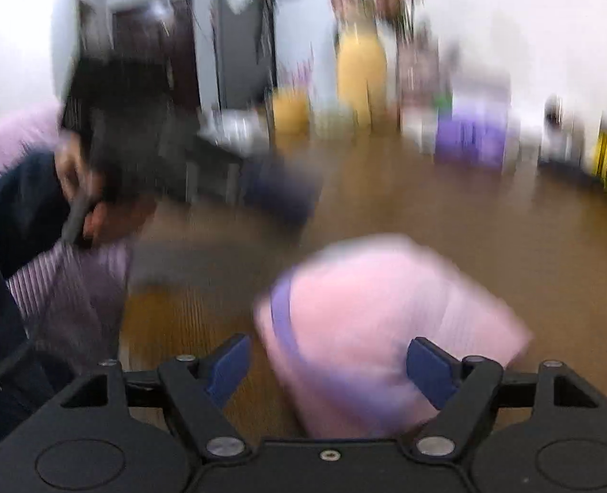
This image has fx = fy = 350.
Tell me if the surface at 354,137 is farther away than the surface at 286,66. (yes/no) no
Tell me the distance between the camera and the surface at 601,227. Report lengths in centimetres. 33.8 cm
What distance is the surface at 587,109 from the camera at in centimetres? 50.9 cm
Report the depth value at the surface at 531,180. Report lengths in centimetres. 47.4 cm
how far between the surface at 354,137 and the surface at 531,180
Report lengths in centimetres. 36.1 cm
